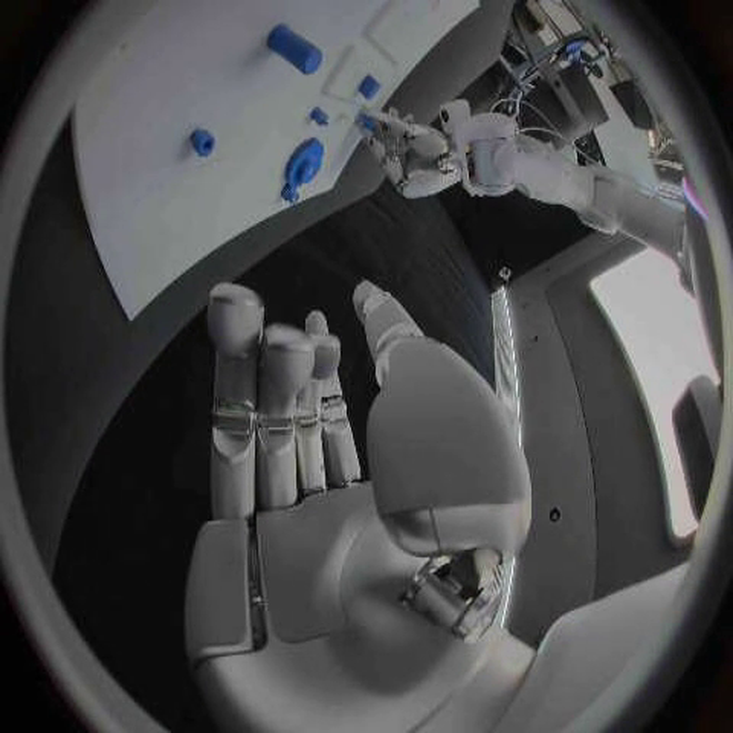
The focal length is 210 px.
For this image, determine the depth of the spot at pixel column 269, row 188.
The depth is 199mm.
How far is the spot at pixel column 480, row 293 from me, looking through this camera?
1936mm, roughly.
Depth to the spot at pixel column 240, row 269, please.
Around 295mm.
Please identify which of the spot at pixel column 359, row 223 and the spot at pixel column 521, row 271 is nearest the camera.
The spot at pixel column 359, row 223 is closer.
